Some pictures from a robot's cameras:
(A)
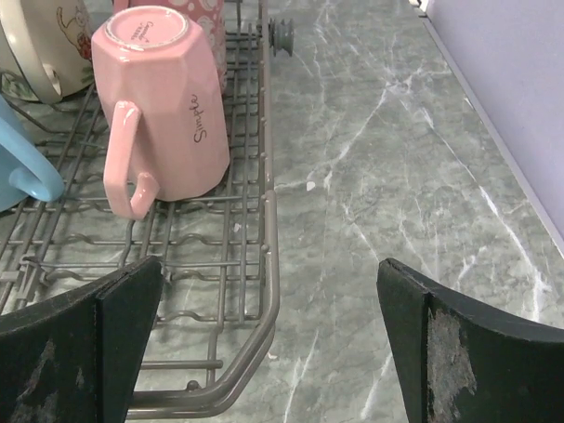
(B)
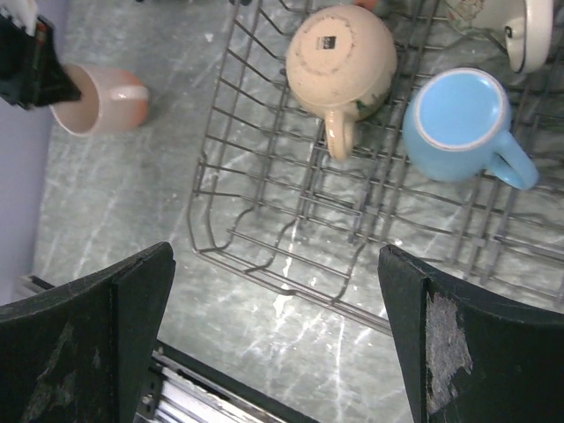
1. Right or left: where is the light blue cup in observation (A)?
Left.
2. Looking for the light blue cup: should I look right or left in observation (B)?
Right.
